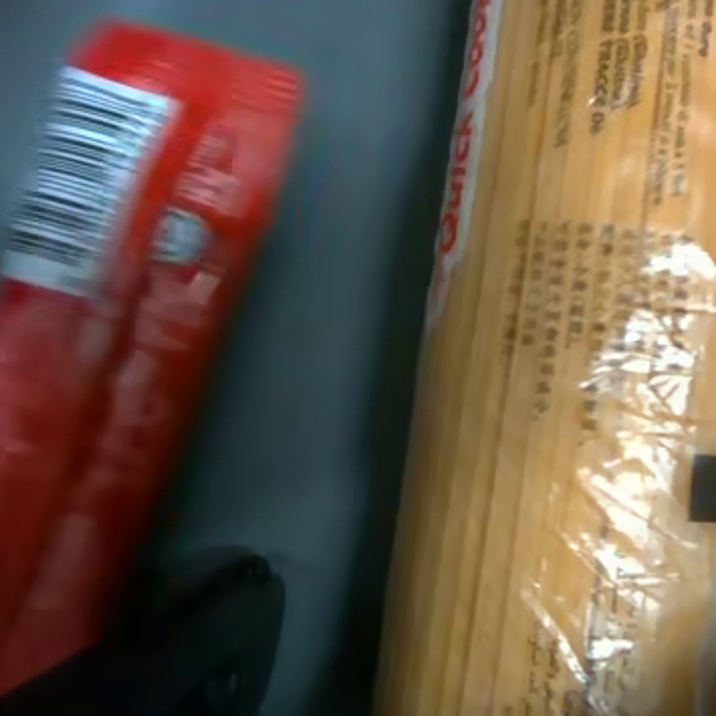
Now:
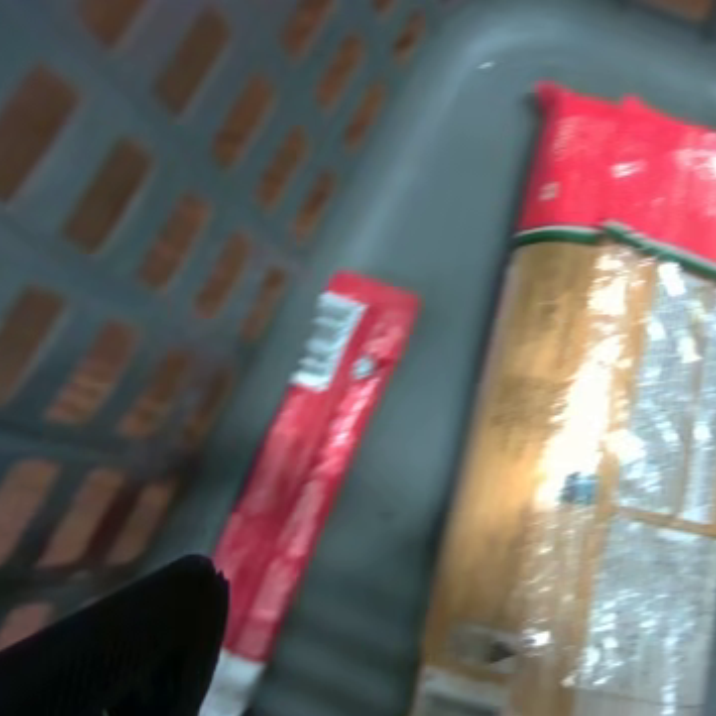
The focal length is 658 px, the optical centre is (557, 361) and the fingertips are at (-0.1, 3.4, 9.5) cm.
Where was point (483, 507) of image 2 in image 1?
[501, 566]
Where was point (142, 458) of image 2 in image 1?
out of view
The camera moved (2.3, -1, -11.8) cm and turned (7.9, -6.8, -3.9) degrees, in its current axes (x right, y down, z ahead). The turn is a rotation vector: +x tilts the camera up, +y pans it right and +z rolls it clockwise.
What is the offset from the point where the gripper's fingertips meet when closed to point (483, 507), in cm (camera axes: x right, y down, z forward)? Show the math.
In image 1: (501, 566)
Lens distortion: small
Without the rotation = (501, 566) rotated by (-7.9, 6.8, 3.9) degrees = (561, 668)
Disparity in y = 668 - 507 = 161 px
Pixels from centre = 668 - 361 = 307 px
Depth = (focal length * move down - pixels from centre * move ahead) / disparity = (658 * (-1) - 307 * (-11.8)) / 161 = (-658 - (-3622.6)) / 161 = 2964.6 / 161 = 18.4 cm
Right of the camera = (x - centre x) * depth / focal length = (483 - 557) * 18.4 / 658 = -2.1 cm
Down from the camera = (y - centre y) * depth / focal length = (507 - 361) * 18.4 / 658 = 4.1 cm
Offset = (right, down, depth) - fingertips = (-2.1, 4.1, 18.4) - (-0.1, 3.4, 9.5) = (-2.0, 0.7, 8.9) cm
Between the fingers? no
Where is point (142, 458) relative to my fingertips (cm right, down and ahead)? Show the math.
In image 1: out of view, so can't triangulate
Depth ≈ 18.4 cm
Right of the camera ≈ -11.8 cm
Down from the camera ≈ 2.8 cm
Offset = (right, down, depth) - fingertips = (-11.8, 2.8, 18.4) - (-0.1, 3.4, 9.5) = (-11.7, -0.6, 8.9) cm
Between the fingers? no
